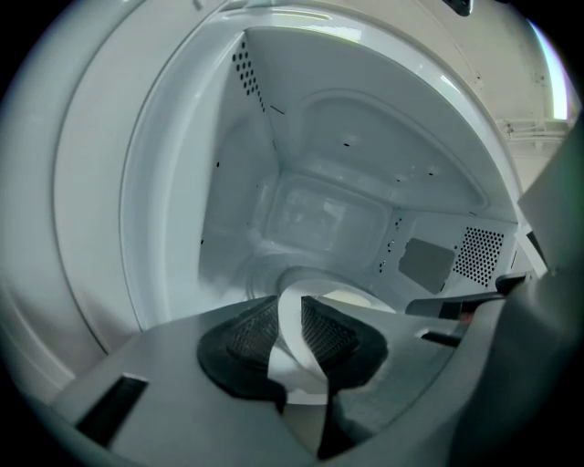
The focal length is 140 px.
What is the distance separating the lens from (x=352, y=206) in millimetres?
296

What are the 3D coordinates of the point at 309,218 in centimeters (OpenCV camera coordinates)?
(4.1, -2.8, 30.2)

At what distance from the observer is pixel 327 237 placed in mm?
311

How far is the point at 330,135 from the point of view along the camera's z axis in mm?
135

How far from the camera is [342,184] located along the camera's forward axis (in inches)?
10.58

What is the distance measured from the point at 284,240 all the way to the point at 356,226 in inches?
6.73

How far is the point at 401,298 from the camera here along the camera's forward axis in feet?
0.641

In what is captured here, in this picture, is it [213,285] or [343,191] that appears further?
[343,191]

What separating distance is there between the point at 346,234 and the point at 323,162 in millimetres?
174

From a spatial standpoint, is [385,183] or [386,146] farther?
[385,183]

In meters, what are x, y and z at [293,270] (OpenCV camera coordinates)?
(0.004, 0.068, 0.231)

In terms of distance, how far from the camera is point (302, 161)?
219 millimetres

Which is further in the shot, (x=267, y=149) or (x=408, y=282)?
(x=408, y=282)

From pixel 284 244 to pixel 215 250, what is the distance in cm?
19.8

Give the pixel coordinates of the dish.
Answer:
(288, 365)

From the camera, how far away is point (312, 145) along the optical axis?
164mm

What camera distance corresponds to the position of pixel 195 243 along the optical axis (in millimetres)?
65

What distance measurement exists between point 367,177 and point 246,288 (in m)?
0.253
